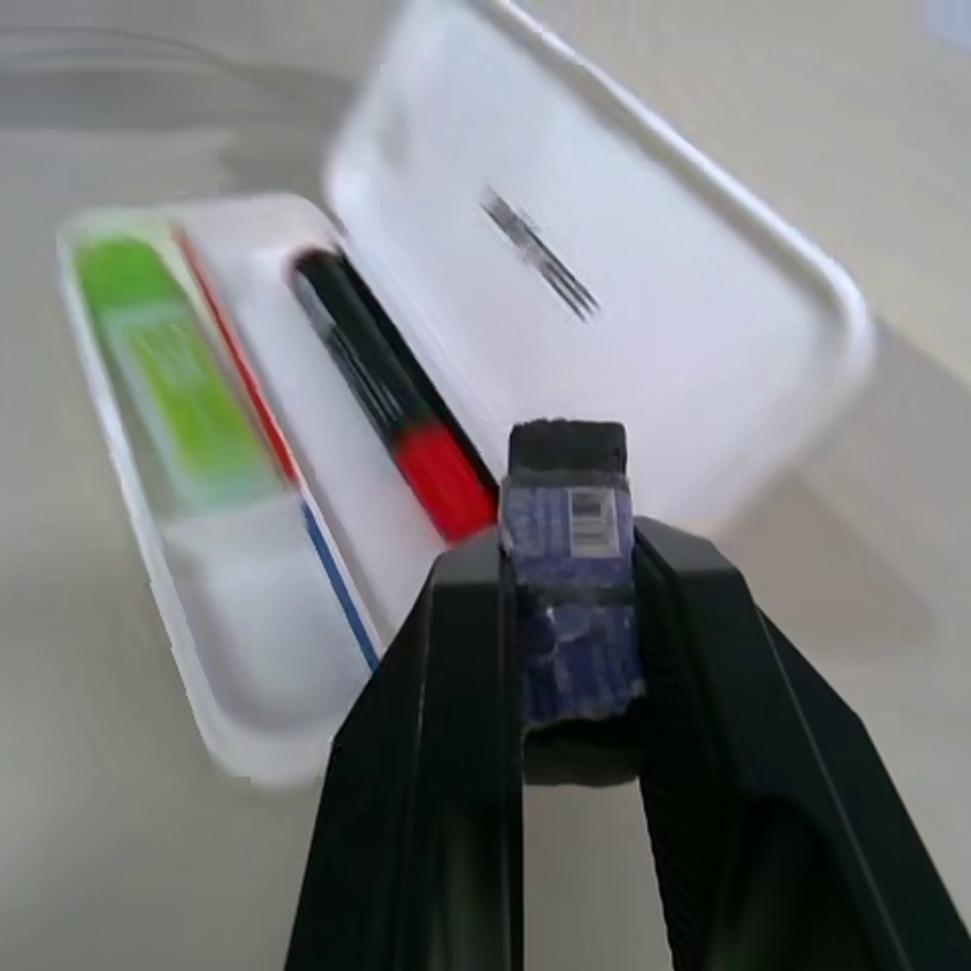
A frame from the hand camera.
Q: narrower than 50 millimeters, the green marker near 215,460?
A: Yes.
Q: Estimate the distance between the camera and the green marker near 215,460. Measure in mm.
A: 214 millimeters.
Q: How far are the lid near 571,268 and the green marker near 215,460 from each other? Measure in mm.
A: 110 millimeters.
